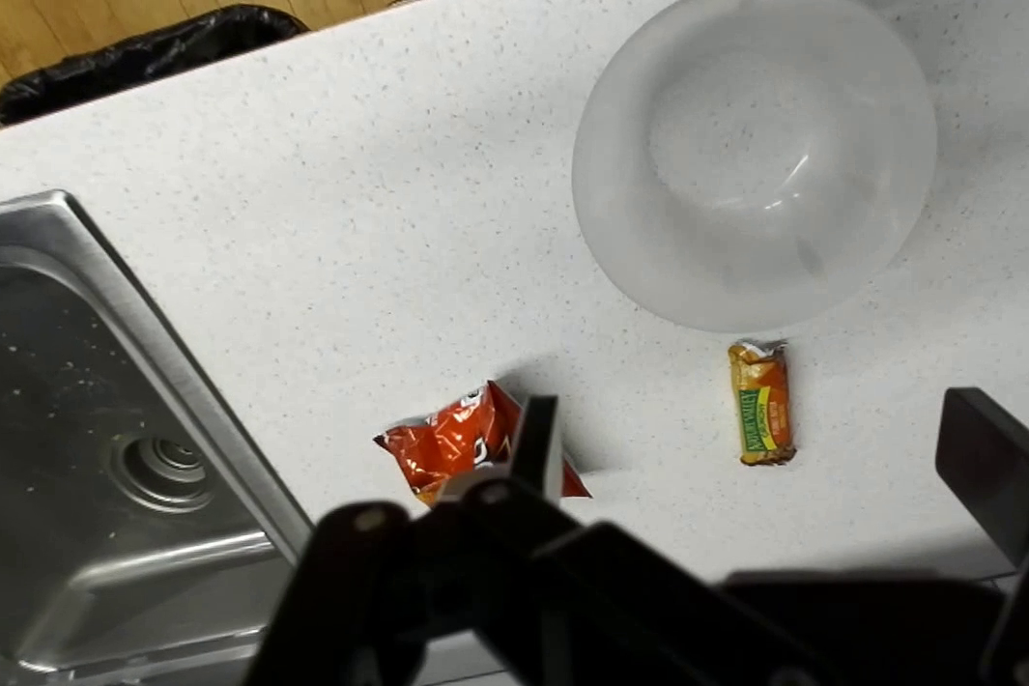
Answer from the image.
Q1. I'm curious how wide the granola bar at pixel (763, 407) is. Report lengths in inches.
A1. 1.6 inches.

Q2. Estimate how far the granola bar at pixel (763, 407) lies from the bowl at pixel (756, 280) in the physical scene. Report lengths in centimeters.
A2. 12.8 centimeters.

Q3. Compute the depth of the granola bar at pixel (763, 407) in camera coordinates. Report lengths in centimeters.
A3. 54.5 centimeters.

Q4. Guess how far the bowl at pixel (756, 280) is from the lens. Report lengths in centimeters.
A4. 45.6 centimeters.

